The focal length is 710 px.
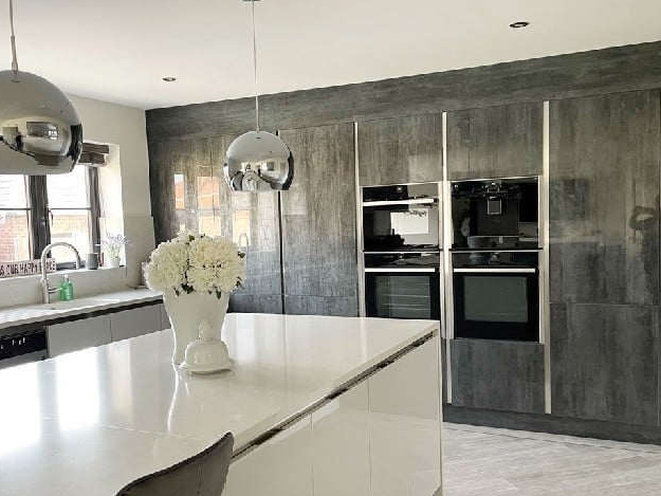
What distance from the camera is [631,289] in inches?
172

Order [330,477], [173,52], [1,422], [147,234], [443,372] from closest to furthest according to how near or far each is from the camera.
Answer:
[1,422] → [330,477] → [173,52] → [443,372] → [147,234]

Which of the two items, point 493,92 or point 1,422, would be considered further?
point 493,92

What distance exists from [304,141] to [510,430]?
252 cm

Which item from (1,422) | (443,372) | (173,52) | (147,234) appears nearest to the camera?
(1,422)

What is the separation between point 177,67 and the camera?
4.40 m

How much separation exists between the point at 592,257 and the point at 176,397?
322cm

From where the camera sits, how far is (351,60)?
174 inches

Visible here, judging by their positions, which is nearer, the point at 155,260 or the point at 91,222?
the point at 155,260

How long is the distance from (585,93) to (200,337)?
316 cm

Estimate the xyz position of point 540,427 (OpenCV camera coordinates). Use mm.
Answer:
(1381, 1183, 4696)

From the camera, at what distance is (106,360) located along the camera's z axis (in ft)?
8.66

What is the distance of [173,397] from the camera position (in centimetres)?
206

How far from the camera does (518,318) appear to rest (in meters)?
4.70

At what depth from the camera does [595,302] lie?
4.49m

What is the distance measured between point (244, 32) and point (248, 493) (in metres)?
2.59

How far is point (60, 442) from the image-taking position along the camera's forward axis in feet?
5.37

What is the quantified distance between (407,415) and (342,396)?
73 cm

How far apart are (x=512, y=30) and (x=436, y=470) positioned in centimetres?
231

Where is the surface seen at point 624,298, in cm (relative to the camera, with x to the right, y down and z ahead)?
(179, 31, 440)

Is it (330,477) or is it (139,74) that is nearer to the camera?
(330,477)

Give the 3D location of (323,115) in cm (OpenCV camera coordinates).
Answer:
(-6, -97, 526)

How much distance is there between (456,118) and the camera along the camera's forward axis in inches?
190
